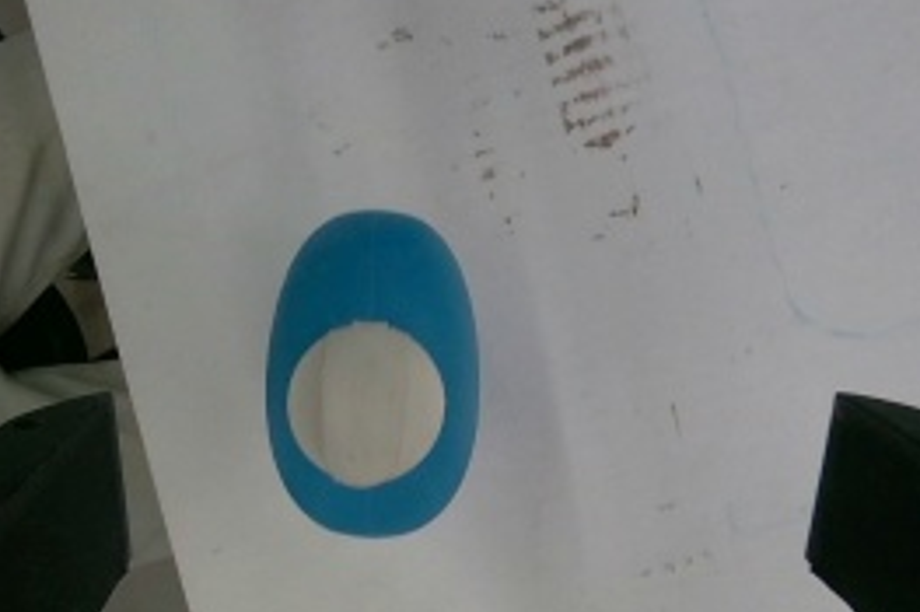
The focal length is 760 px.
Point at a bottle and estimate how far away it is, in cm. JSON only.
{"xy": [369, 393], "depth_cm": 15.6}
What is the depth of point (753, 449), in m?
0.344
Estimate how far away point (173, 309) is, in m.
0.348
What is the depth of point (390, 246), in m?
0.187
